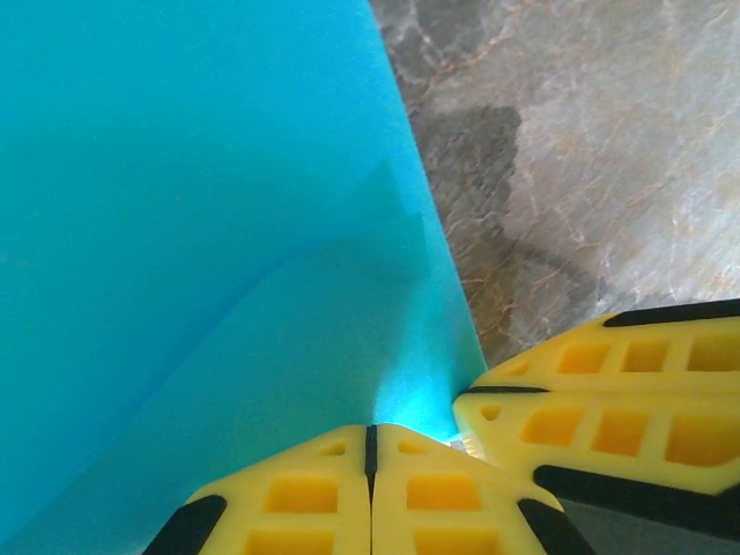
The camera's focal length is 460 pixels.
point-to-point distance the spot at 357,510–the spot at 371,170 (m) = 0.05
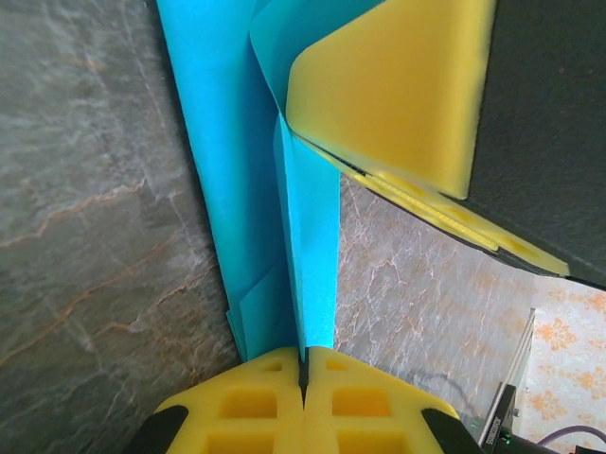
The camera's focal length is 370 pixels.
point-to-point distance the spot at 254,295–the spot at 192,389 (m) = 0.02
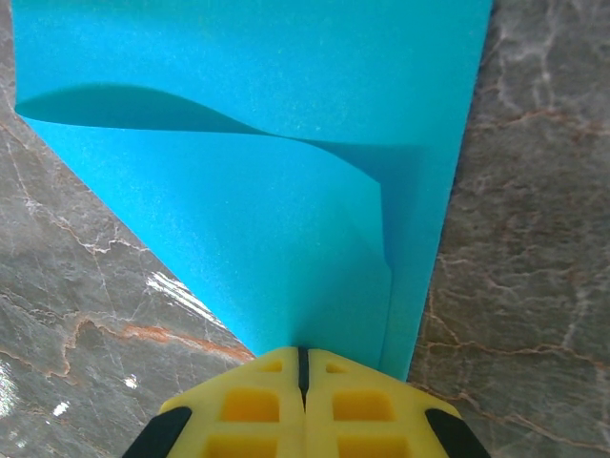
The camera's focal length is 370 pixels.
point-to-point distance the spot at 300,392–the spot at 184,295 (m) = 0.05
